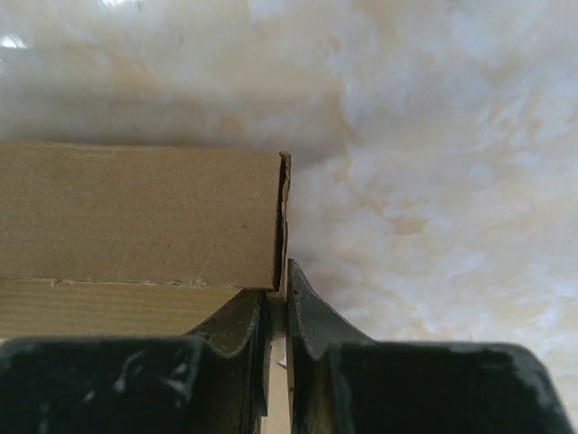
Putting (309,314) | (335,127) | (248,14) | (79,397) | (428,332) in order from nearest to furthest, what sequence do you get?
(79,397) < (309,314) < (248,14) < (335,127) < (428,332)

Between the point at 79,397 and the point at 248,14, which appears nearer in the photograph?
the point at 79,397

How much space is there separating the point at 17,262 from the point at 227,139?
10.2 cm

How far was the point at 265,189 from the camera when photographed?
111 millimetres

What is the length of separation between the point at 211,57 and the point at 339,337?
128 mm

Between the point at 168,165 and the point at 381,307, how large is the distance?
19.0 cm

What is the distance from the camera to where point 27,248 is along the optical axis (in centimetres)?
10.0

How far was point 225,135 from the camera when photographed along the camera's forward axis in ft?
0.565

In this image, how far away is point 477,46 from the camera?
0.465 ft

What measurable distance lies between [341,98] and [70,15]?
0.117m

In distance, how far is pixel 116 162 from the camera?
0.377 feet

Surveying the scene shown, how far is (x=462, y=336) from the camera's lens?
269 mm

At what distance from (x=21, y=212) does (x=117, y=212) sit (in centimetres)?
2.9

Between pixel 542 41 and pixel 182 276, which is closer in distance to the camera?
pixel 182 276

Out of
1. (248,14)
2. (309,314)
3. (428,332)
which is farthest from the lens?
(428,332)

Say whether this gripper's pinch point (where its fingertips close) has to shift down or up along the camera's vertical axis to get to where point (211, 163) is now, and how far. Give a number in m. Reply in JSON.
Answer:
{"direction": "up", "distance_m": 0.039}

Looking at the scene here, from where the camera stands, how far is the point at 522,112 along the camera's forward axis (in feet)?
0.518

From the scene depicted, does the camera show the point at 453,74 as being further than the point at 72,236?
Yes

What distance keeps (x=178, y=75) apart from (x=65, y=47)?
48mm

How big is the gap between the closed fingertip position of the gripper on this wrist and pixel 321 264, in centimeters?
8.1

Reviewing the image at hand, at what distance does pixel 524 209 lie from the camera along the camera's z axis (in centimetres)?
19.1

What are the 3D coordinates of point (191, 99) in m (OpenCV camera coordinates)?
(-0.044, -0.055, 0.162)

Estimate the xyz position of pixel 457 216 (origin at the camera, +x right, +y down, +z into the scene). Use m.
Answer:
(0.094, -0.002, 0.197)

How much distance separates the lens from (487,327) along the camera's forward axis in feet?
0.856

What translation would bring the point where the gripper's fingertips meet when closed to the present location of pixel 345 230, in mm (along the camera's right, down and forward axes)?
(37, -14, 58)

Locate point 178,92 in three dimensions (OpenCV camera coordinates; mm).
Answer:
(-50, -58, 160)

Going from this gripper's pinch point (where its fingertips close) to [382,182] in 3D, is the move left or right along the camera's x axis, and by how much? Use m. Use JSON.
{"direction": "right", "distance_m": 0.053}
